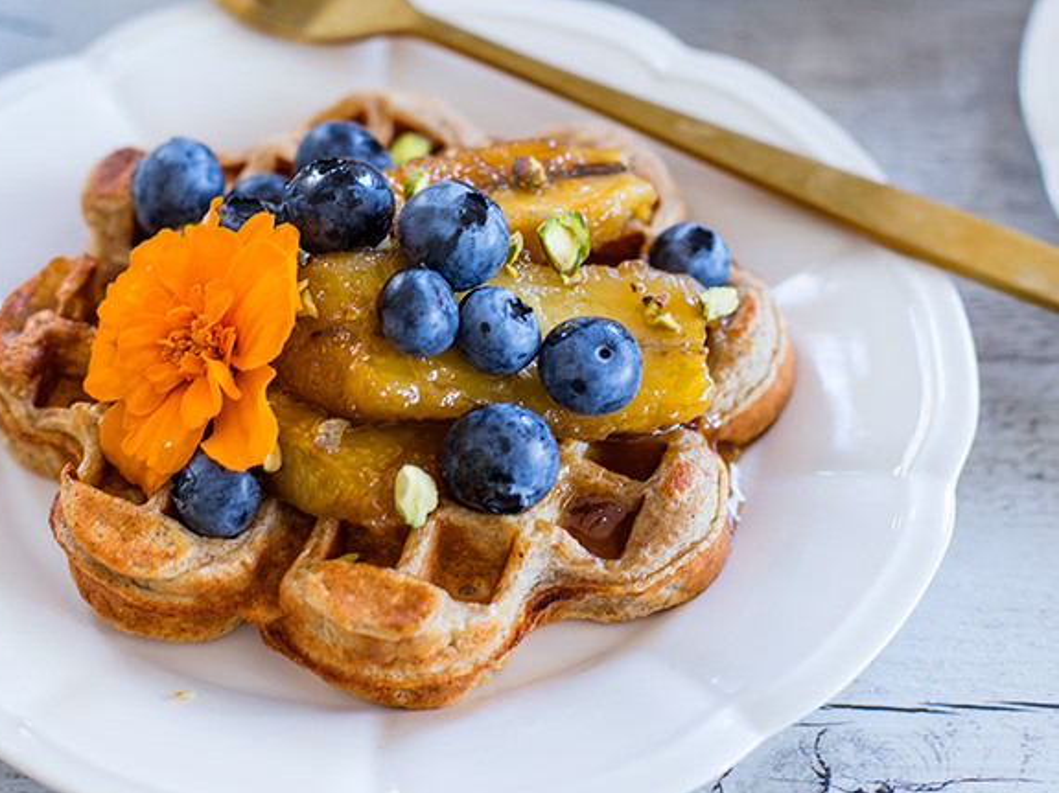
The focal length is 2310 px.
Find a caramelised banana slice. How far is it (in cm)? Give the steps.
Location: (457, 387)
Opposite edges: (280, 354), (704, 346)
Span in pixels = √((704 - 280)² + (354 - 346)²) = 424 px
Physical span ≈ 6.2 cm
Depth = focal length · physical span / span in pixels = 2310 · 6.2 / 424 = 33.8 cm
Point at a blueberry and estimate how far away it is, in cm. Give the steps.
Location: (500, 459)
Opposite edges: (441, 464), (557, 453)
Span in pixels = √((557 - 441)² + (464 - 453)²) = 117 px
Physical span ≈ 1.7 cm
Depth = focal length · physical span / span in pixels = 2310 · 1.7 / 117 = 33.6 cm
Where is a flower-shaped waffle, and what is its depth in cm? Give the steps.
Location: (356, 538)
Opposite edges: (52, 510), (787, 383)
Span in pixels = √((787 - 52)² + (510 - 383)²) = 746 px
Physical span ≈ 10.8 cm
Depth = focal length · physical span / span in pixels = 2310 · 10.8 / 746 = 33.4 cm
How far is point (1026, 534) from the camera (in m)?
0.368
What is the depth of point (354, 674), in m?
0.325
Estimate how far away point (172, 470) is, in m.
0.333
